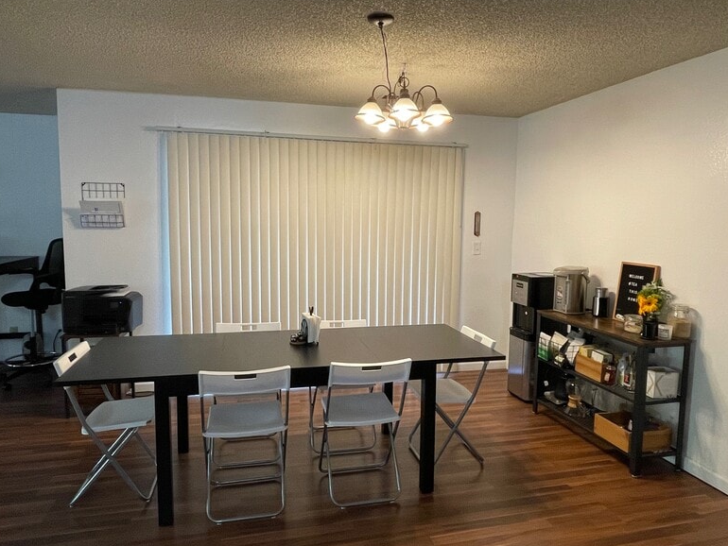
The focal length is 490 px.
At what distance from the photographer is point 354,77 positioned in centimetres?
366

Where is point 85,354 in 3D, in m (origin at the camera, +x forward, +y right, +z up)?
(2.78, -1.57, -0.46)

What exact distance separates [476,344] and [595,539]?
1.17 m

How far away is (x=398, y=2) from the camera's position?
2.34 metres

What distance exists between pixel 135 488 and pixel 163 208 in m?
2.51

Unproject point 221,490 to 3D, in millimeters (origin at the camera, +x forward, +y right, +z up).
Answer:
(2851, -825, -1265)

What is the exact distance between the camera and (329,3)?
237cm

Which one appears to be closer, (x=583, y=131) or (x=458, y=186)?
(x=583, y=131)

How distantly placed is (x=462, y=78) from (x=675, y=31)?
1.39 metres

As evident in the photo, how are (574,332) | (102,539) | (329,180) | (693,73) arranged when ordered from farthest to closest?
(329,180) > (574,332) > (693,73) > (102,539)

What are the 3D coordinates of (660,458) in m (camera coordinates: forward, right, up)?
(3.32, 2.01, -1.26)

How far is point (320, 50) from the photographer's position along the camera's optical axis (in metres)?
3.06

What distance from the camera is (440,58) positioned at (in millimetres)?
3174

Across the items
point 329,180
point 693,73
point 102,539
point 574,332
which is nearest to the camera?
point 102,539

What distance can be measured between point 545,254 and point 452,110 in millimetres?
1654

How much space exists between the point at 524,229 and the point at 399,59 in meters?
2.45

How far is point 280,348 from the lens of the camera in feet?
9.74

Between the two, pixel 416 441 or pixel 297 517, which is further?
pixel 416 441

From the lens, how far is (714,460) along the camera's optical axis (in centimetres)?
298

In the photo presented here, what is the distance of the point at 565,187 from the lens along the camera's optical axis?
4.35 meters

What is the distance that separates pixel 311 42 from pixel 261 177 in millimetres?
1798

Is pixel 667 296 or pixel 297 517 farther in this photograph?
pixel 667 296

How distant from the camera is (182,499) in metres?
2.77
